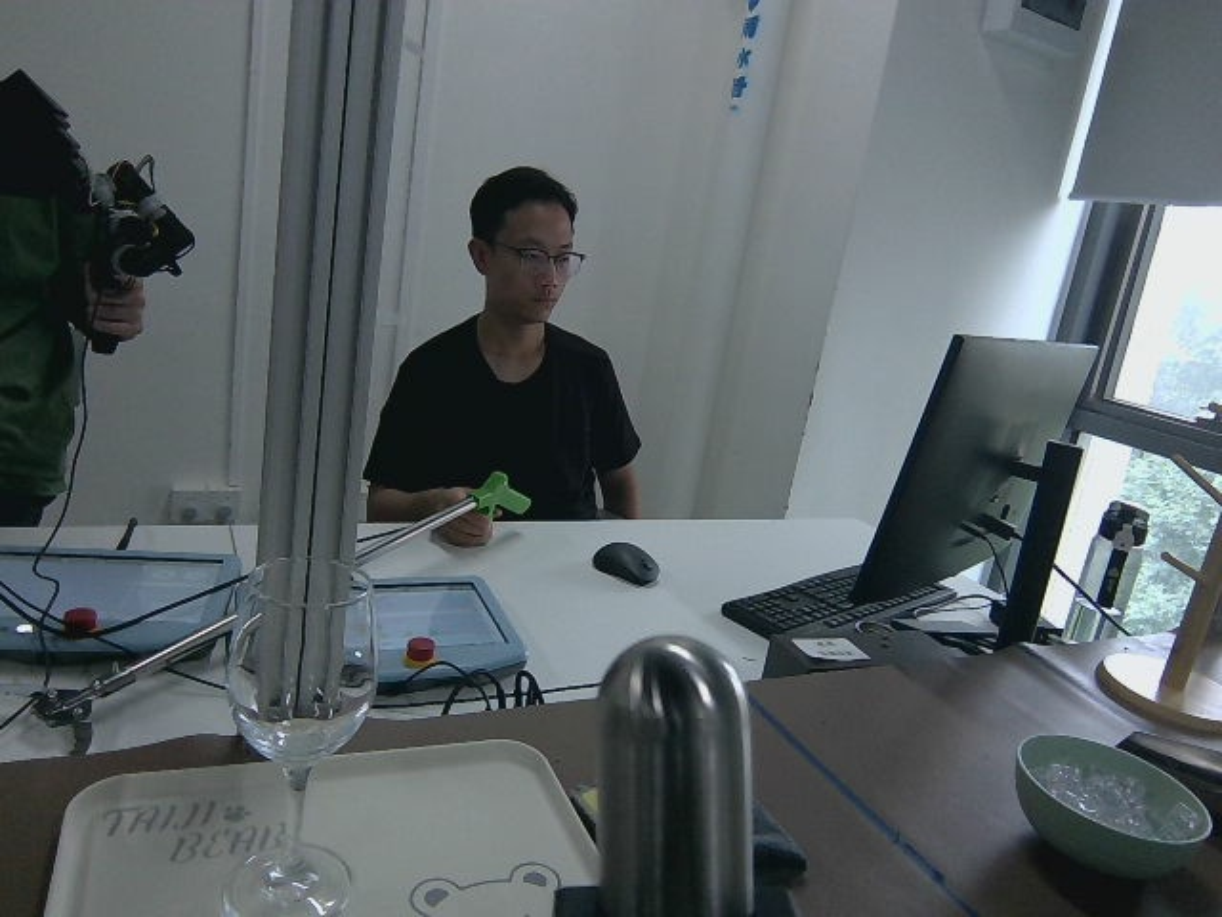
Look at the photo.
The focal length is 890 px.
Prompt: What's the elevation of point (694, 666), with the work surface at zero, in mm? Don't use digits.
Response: Three hundred thirty-four millimetres.

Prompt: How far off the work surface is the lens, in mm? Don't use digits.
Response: Three hundred eighty-nine millimetres.

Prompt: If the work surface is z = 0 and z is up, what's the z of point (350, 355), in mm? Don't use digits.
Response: Two hundred ninety-three millimetres.

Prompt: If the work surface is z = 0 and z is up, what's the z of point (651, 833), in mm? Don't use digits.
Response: Three hundred fifteen millimetres.

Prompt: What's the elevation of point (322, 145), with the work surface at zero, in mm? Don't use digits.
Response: Four hundred seventeen millimetres.

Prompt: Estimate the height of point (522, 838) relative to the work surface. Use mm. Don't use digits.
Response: Zero millimetres.

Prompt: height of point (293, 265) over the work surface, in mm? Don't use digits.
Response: Three hundred forty-five millimetres.

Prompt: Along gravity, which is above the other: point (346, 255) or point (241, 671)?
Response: Point (346, 255).

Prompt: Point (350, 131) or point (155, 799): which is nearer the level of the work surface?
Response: Point (155, 799).

